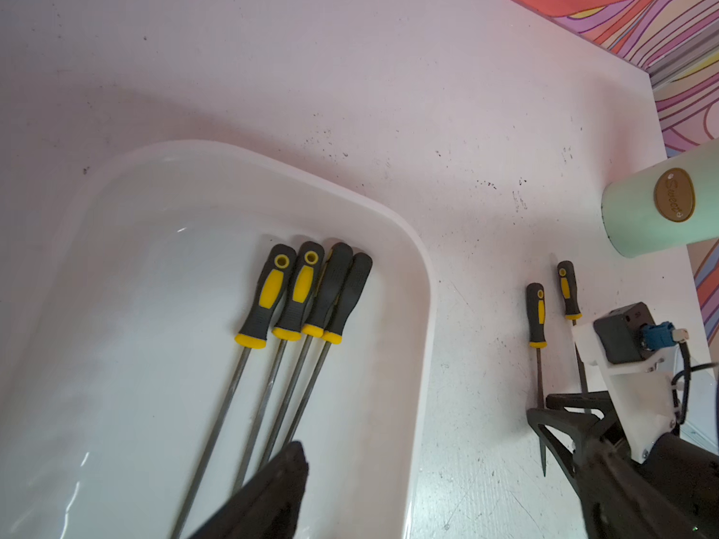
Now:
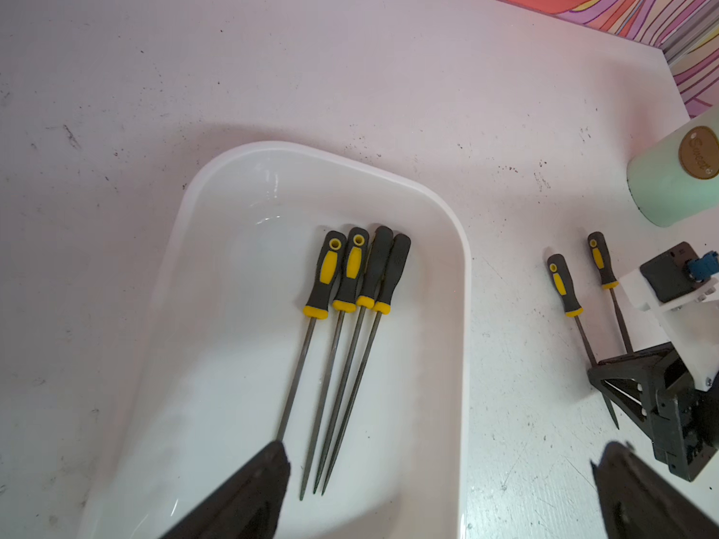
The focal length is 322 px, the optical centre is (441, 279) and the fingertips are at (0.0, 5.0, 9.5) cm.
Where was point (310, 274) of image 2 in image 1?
[248, 294]
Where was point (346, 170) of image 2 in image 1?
[301, 184]
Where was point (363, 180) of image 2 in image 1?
[322, 196]
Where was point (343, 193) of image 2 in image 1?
[296, 204]
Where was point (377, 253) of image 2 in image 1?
[332, 274]
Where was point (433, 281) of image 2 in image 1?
[393, 307]
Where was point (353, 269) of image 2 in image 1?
[301, 292]
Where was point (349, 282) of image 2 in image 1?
[295, 306]
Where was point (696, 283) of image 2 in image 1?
[647, 352]
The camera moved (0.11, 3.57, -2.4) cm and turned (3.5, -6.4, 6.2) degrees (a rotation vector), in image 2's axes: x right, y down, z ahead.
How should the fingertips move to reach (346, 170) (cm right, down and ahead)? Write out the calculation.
Match in image 1: (301, 184)
Lens distortion: small
With the camera's turn undone = (301, 184) rotated by (-3.5, 6.4, -6.2) degrees = (336, 221)
Parallax in y = 221 − 170 = 51 px
Pixels from centre = 221 − 279 = -58 px
Depth = (focal length × move down − pixels from centre × move ahead) ÷ parallax = (322 × 3.57 − (-58) × (-2.4)) ÷ 51 = (1149.54 − 139.2) ÷ 51 = 1010.34 ÷ 51 = 19.8 cm
Right of the camera ≈ -5.9 cm
Down from the camera ≈ -6.2 cm
From the fingertips = (right, down, depth) − fingertips = (-5.9, -6.2, 19.8) − (0.0, 5.0, 9.5) = (-5.9, -11.2, 10.3) cm
Would closing now pinch that exact spot? no
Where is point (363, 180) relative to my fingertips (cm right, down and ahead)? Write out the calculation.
Match in image 1: (322, 196)
Lens distortion: small
With the camera's turn undone = (322, 196) rotated by (-3.5, 6.4, -6.2) degrees = (356, 230)
Parallax in y = 230 − 180 = 50 px
Pixels from centre = 230 − 279 = -49 px
Depth = (focal length × move down − pixels from centre × move ahead) ÷ parallax = (322 × 3.57 − (-49) × (-2.4)) ÷ 50 = (1149.54 − 117.6) ÷ 50 = 1031.94 ÷ 50 = 20.6 cm
Right of the camera ≈ -5.0 cm
Down from the camera ≈ -5.9 cm
From the fingertips = (right, down, depth) − fingertips = (-5.0, -5.9, 20.6) − (0.0, 5.0, 9.5) = (-5.0, -10.9, 11.1) cm
Would closing now pinch that exact spot? no
